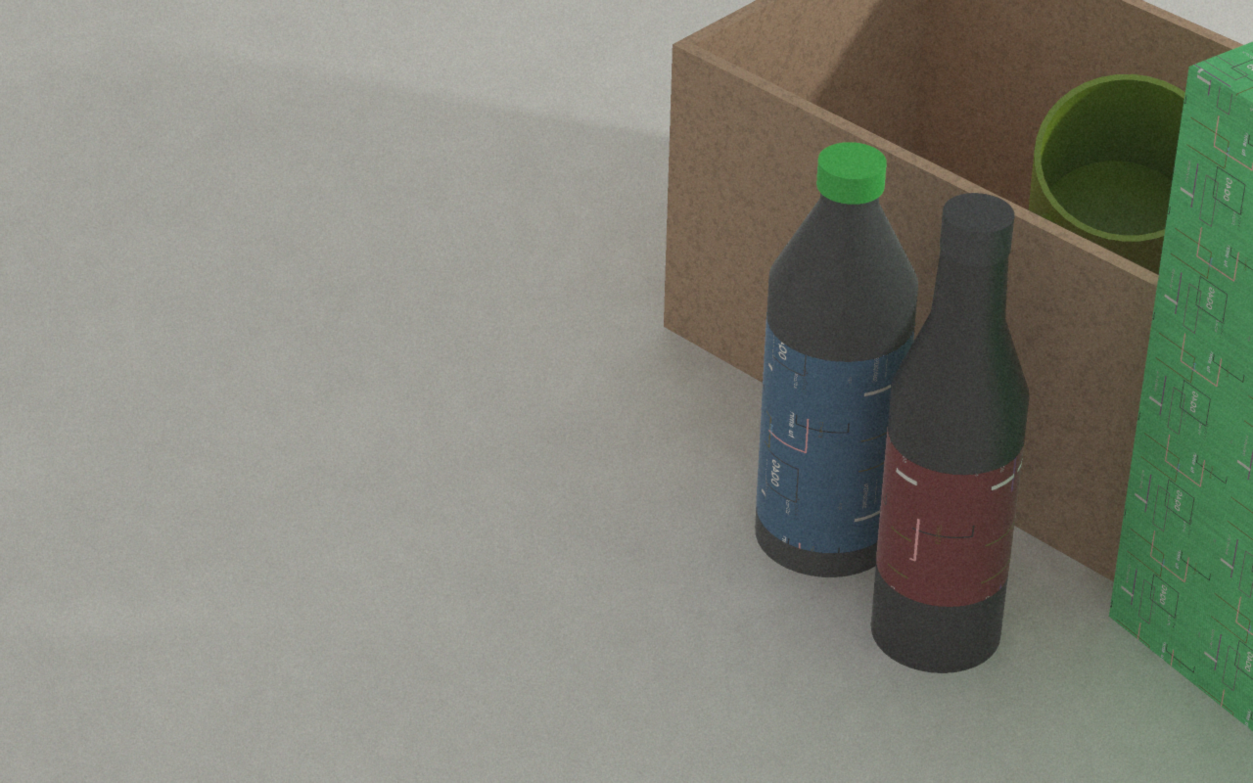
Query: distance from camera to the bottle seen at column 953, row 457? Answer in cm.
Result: It's roughly 136 cm from the lens.
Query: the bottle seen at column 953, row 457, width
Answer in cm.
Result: 6 cm
